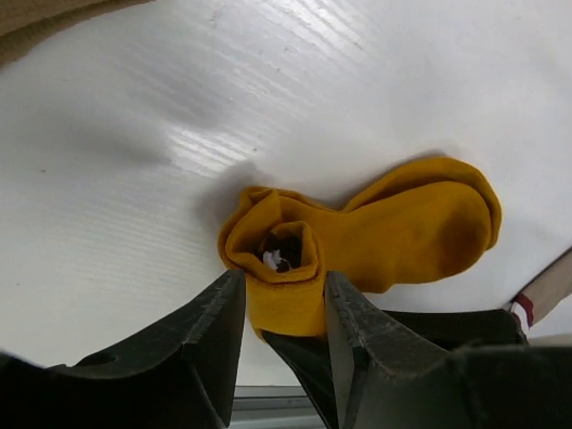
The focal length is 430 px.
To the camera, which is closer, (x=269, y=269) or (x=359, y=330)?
(x=359, y=330)

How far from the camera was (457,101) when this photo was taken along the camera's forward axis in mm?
226

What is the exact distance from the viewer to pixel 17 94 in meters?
0.141

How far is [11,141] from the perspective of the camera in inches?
5.80

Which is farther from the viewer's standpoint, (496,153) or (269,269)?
(496,153)

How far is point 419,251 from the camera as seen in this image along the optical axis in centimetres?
27.1

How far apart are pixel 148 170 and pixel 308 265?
0.265 feet

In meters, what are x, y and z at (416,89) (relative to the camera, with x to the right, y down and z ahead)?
(0.065, -0.062, 0.210)

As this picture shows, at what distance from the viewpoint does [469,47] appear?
209 mm

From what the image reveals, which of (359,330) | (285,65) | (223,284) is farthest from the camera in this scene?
(285,65)

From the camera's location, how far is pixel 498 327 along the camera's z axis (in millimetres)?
203

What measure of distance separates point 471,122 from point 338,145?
88mm

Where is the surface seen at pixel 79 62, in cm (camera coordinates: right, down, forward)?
(-6.8, -5.0, 14.4)

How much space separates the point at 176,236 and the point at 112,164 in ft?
0.150

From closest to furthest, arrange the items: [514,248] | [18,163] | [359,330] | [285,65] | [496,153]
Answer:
1. [359,330]
2. [18,163]
3. [285,65]
4. [496,153]
5. [514,248]

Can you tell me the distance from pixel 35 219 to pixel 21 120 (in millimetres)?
39

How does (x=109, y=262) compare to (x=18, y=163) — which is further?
(x=109, y=262)

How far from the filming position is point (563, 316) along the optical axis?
478 mm

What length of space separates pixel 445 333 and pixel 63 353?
0.626 ft

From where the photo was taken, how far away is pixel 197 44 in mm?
156

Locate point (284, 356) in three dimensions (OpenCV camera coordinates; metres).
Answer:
(-0.001, 0.082, 0.240)

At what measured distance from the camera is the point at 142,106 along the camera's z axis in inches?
6.29

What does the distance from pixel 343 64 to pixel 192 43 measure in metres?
0.066
